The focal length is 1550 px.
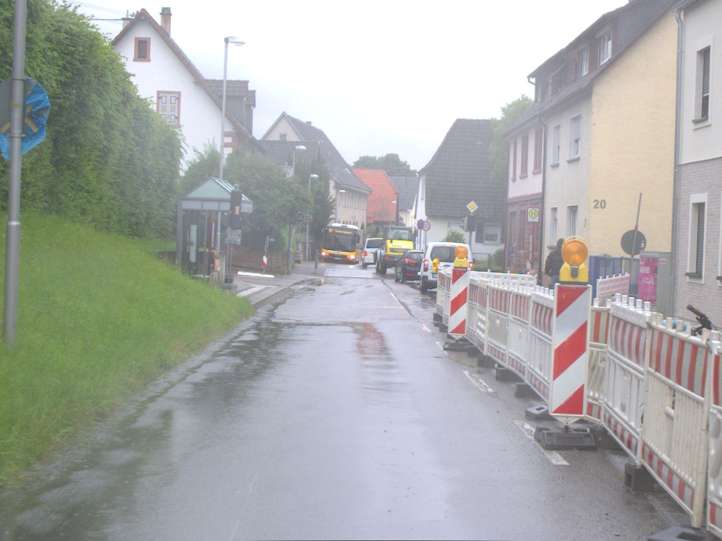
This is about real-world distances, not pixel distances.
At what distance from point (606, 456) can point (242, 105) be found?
62.6 m

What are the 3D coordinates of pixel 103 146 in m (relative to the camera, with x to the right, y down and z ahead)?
(-5.65, -2.70, 33.87)

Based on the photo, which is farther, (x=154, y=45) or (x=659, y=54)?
(x=154, y=45)

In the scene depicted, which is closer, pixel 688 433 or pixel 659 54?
pixel 688 433

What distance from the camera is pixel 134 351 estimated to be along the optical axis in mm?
17203

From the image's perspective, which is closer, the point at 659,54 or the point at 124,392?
the point at 124,392

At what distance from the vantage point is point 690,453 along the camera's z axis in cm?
855

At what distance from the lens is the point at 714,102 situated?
29.0m

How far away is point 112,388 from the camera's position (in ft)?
46.1

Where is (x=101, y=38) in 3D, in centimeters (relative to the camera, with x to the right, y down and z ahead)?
(-514, -457, 3065)

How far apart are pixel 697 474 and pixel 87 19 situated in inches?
941

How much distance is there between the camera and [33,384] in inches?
476

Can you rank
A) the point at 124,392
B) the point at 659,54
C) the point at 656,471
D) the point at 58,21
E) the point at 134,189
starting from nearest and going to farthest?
the point at 656,471 < the point at 124,392 < the point at 58,21 < the point at 134,189 < the point at 659,54

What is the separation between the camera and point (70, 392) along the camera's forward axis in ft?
42.3

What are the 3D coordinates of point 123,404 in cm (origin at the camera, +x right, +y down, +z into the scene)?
(-216, 121, 1405)

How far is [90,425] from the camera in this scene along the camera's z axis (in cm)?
1249

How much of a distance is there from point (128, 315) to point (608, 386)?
10216mm

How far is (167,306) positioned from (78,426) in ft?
44.0

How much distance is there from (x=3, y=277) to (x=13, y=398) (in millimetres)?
7016

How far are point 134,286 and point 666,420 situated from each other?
1704 cm

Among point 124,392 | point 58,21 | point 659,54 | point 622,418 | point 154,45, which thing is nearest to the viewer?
point 622,418

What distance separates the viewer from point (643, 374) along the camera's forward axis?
1211cm

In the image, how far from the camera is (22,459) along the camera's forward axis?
10.2 metres
